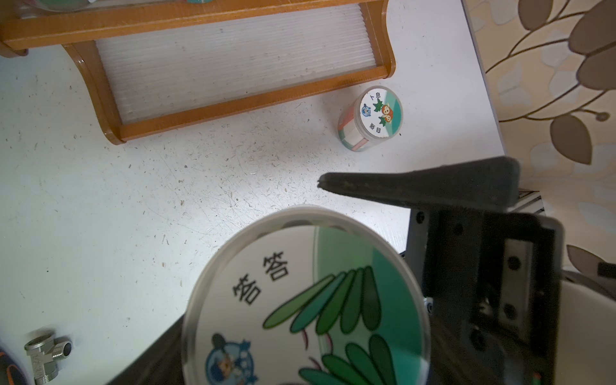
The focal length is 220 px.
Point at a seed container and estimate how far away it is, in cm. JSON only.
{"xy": [307, 300], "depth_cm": 6.9}
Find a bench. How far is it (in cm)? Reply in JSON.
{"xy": [133, 216], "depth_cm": 32.9}
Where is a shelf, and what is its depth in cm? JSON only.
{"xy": [233, 103], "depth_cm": 35.9}
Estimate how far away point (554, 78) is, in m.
0.470
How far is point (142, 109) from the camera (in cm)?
33.7
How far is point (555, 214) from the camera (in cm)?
53.4
